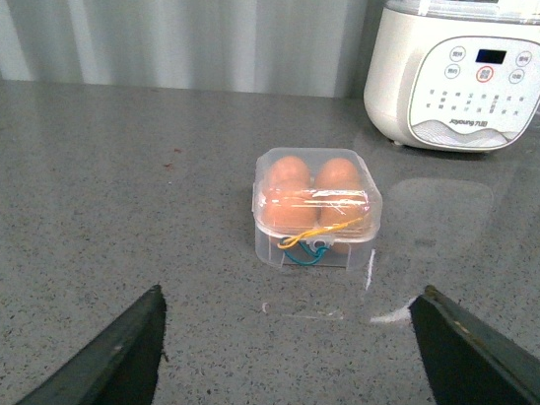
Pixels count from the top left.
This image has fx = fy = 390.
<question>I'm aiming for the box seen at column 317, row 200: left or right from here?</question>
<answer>Right, no doubt.</answer>
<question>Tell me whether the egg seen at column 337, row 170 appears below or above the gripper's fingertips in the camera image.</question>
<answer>The egg seen at column 337, row 170 appears above the gripper's fingertips in the camera image.</answer>
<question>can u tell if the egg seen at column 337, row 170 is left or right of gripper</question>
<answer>Going by the photo, right.</answer>
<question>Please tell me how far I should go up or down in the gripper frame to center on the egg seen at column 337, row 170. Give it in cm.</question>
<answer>Move the gripper 6.3cm down.</answer>
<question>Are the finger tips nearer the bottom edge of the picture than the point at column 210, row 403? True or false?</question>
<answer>False.</answer>
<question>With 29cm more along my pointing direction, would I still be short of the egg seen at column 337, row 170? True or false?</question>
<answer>false</answer>
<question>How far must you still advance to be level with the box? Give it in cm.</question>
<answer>About 18.8cm, forward only.</answer>
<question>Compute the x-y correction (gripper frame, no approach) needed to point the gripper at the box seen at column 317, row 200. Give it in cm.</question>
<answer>It's 4.1cm right and 6.9cm down.</answer>
